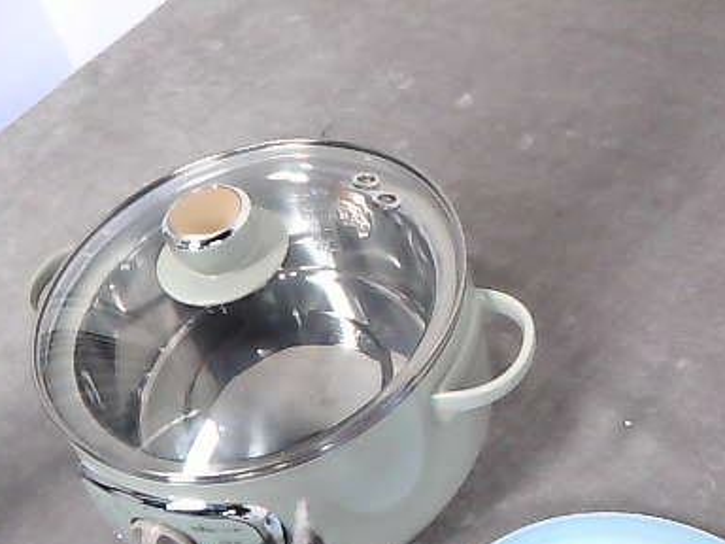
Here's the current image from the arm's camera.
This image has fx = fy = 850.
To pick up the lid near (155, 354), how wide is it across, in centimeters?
23.5 cm

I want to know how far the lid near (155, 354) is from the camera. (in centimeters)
52.1 cm

